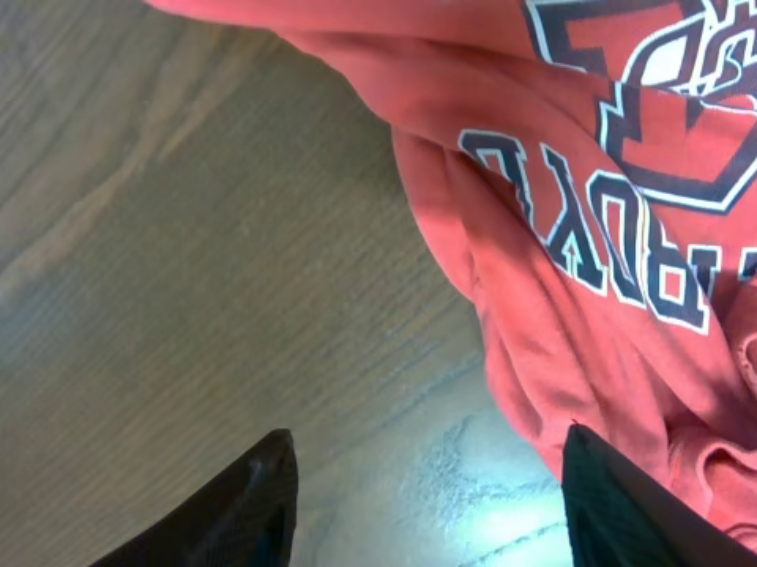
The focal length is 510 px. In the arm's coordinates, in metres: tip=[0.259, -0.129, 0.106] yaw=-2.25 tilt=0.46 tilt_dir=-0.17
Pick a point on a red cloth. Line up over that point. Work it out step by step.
Red cloth: pixel (653, 115)
Going straight down, the gripper lands at: (489, 367)
Error right in the picture ≈ 0.056 m
Error up in the picture ≈ 0.089 m
Picture right, in the arm's axes = (cos(yaw), sin(yaw)) = (cos(-2.25), sin(-2.25)) = (-0.628, -0.778)
Picture up, in the arm's axes = (-sin(yaw), cos(yaw)) = (0.778, -0.628)
Move = error right × picture right + error up × picture up = 0.056 × (-0.628, -0.778) + 0.089 × (0.778, -0.628) = (0.034, -0.099) m
New position = tip + move = (0.259, -0.129) + (0.034, -0.099) = (0.293, -0.228) m
Distance to move = √(0.034² + (-0.099)²) = 0.105 m
Already lined up (within 0.02 m)? 0.105 ≥ 0.02, so no
